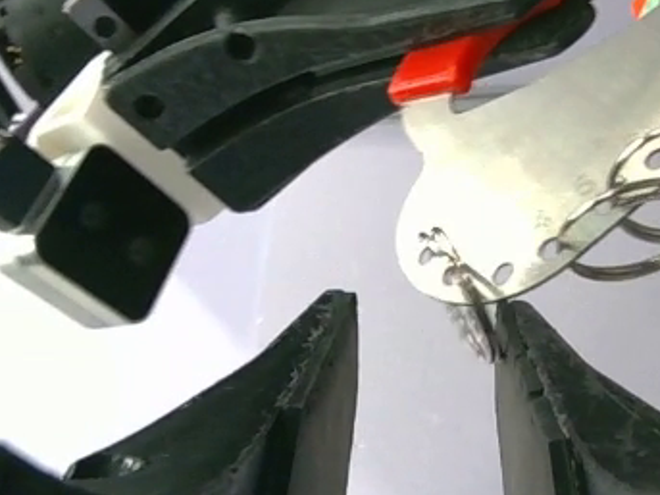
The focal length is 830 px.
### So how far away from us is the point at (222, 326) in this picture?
0.996 meters

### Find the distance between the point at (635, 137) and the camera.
0.120 meters

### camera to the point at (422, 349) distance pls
0.926 meters

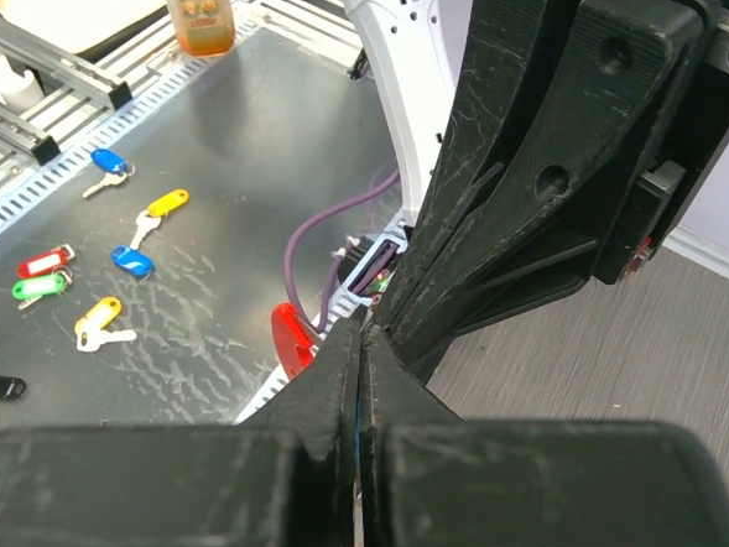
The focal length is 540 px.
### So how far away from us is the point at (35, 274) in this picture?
0.544 meters

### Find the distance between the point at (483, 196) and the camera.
0.149 meters

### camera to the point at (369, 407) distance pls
0.087 meters

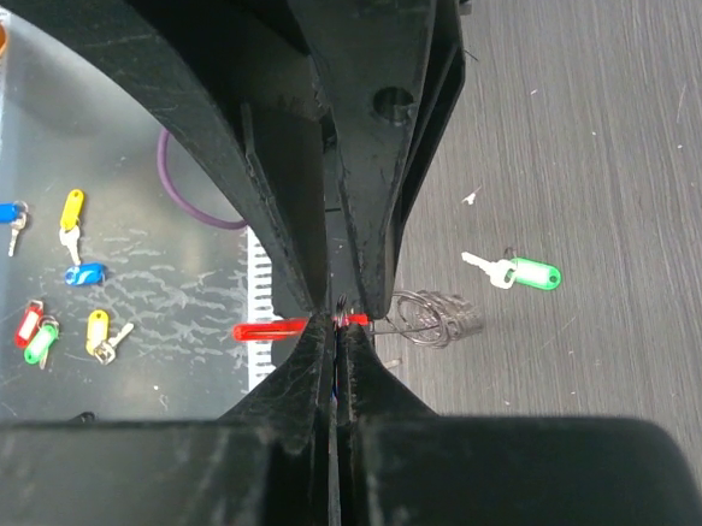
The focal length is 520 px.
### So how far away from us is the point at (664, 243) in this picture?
0.454 meters

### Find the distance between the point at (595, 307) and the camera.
0.458 meters

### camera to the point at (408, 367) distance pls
0.484 meters

